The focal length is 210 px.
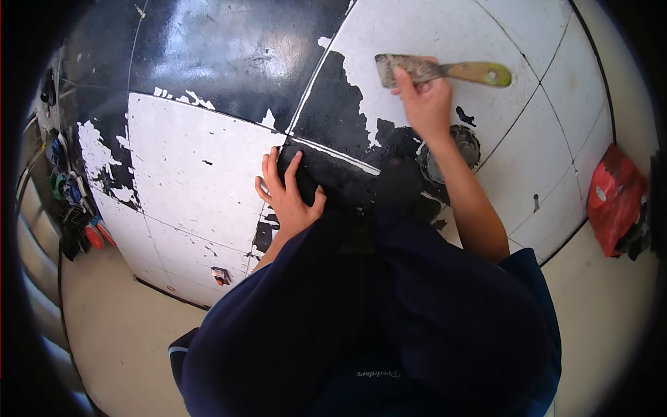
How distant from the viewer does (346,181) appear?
0.430 m

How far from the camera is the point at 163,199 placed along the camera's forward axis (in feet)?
1.437

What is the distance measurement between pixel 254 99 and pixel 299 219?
22.6cm

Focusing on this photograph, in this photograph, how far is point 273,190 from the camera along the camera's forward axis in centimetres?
37.2

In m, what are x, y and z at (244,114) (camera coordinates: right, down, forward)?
(-0.164, -0.155, 0.314)

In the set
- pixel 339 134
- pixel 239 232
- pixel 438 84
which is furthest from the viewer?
pixel 239 232

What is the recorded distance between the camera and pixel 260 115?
320 millimetres

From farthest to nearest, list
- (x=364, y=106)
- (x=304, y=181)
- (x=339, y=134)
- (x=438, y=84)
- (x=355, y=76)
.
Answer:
(x=304, y=181) → (x=339, y=134) → (x=364, y=106) → (x=355, y=76) → (x=438, y=84)

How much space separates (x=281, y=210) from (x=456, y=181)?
0.996ft

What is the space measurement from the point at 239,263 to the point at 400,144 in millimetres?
605

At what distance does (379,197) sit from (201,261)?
0.657 m

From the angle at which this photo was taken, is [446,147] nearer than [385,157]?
Yes

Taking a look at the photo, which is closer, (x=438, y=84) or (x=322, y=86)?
(x=438, y=84)

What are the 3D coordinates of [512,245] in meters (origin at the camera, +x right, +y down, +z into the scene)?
(0.706, 0.170, 0.654)

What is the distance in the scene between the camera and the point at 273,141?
35.6 cm

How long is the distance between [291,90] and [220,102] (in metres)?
0.131

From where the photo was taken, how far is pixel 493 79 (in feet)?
0.524

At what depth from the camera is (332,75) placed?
0.284 metres

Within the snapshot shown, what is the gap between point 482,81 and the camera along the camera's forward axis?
169 mm

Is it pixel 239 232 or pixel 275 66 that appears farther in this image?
pixel 239 232

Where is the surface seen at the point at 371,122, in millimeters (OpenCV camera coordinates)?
(53, -141, 343)

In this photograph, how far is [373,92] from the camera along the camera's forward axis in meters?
0.305

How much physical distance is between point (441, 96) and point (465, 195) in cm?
14.6
